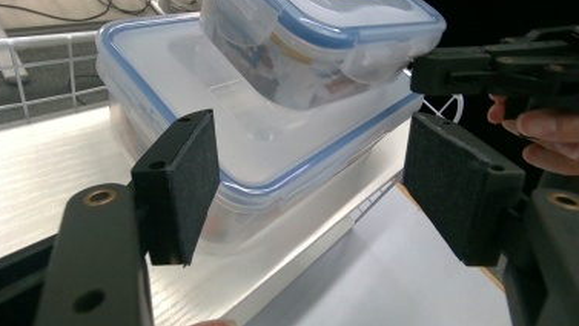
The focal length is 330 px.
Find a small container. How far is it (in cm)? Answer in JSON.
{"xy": [315, 23], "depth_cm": 13.2}
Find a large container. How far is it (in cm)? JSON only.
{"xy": [166, 73], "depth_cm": 16.3}
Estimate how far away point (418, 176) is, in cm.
10.2
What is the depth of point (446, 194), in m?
0.089
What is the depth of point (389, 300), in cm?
42.8
